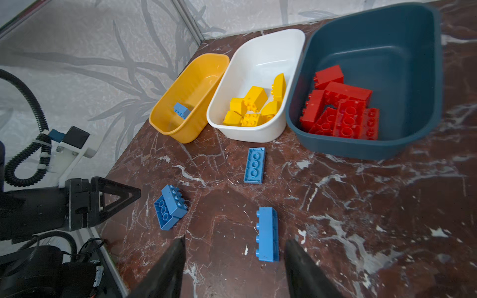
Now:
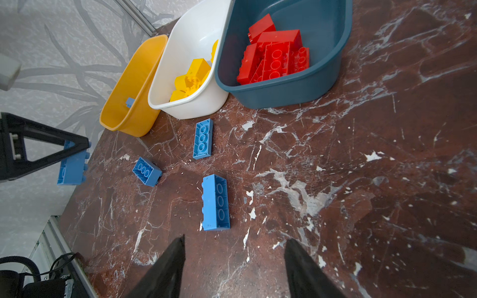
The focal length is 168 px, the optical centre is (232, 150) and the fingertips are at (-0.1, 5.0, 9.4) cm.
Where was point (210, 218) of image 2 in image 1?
[266, 250]
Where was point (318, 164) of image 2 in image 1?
[378, 224]
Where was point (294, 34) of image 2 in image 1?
[366, 94]
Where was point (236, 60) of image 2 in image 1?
[300, 101]
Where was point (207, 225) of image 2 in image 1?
[263, 256]
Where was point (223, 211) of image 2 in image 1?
[275, 244]
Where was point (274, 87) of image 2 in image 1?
[344, 143]
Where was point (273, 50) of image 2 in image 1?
[347, 106]
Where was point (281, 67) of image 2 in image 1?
[353, 125]
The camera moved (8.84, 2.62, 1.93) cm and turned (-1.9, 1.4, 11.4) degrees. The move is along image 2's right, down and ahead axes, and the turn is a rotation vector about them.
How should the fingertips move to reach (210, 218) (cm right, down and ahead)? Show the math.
Match in image 1: (266, 250)
Lens distortion: small
With the camera's turn undone = (266, 250) rotated by (1.9, -1.4, -11.4) degrees = (279, 234)
Disparity in x = 279 - 210 = 69 px
Pixels from centre = 279 - 232 = 47 px
Depth = (focal length * move right - pixels from centre * move ahead) / disparity = (168 * 8.84 - 47 * 1.93) / 69 = (1485.12 - 90.71) / 69 = 1394.41 / 69 = 20.2 cm
Right of the camera ≈ -2.6 cm
Down from the camera ≈ 7.8 cm
Offset = (right, down, depth) - fingertips = (-2.6, 7.8, 20.2) - (-0.1, 5.0, 9.4) = (-2.5, 2.8, 10.8) cm
Would closing now pinch that exact spot? no
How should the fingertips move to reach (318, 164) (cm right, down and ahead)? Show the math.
Match in image 1: (378, 224)
Lens distortion: small
With the camera's turn undone = (378, 224) rotated by (1.9, -1.4, -11.4) degrees = (380, 187)
Disparity in x = 380 - 318 = 62 px
Pixels from centre = 380 - 232 = 148 px
Depth = (focal length * move right - pixels from centre * move ahead) / disparity = (168 * 8.84 - 148 * 1.93) / 62 = (1485.12 - 285.64) / 62 = 1199.48 / 62 = 19.3 cm
Right of the camera = (x - centre x) * depth / focal length = (318 - 232) * 19.3 / 168 = 9.9 cm
Down from the camera = (y - centre y) * depth / focal length = (164 - 150) * 19.3 / 168 = 1.6 cm
Offset = (right, down, depth) - fingertips = (9.9, 1.6, 19.3) - (-0.1, 5.0, 9.4) = (10.0, -3.4, 9.9) cm
Would closing now pinch that exact spot? no
